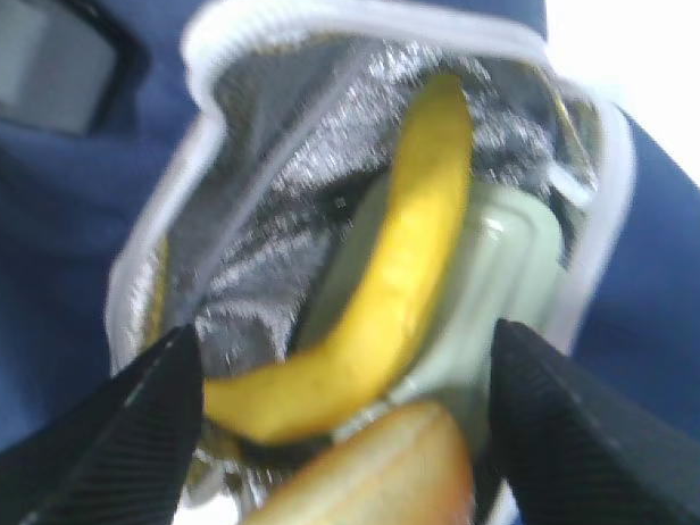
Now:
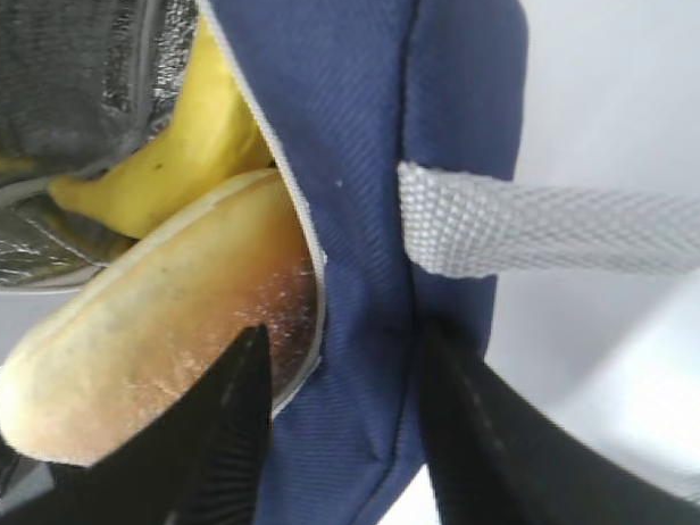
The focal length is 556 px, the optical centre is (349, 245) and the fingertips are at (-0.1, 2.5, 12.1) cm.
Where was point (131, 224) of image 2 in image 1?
[268, 433]
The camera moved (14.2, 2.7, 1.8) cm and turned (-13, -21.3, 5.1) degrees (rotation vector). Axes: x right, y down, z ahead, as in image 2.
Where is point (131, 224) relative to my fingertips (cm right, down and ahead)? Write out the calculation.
Match in image 1: (268, 433)
Lens distortion: small
With the camera's turn undone = (268, 433) rotated by (13, 21.3, -5.1) degrees = (488, 298)
Disparity in x = 488 - 131 = 357 px
Pixels from centre = 488 - 349 = 139 px
Depth = (focal length · move right - pixels from centre · move ahead) / disparity = (556 · 14.2 - 139 · 1.8) / 357 = (7895.2 - 250.2) / 357 = 7645 / 357 = 21.4 cm
Right of the camera = (x - centre x) · depth / focal length = (131 - 349) · 21.4 / 556 = -8.4 cm
Down from the camera = (y - centre y) · depth / focal length = (224 - 245) · 21.4 / 556 = -0.8 cm
Offset = (right, down, depth) - fingertips = (-8.4, -0.8, 21.4) - (-0.1, 2.5, 12.1) = (-8.3, -3.3, 9.3) cm
Between the fingers? no
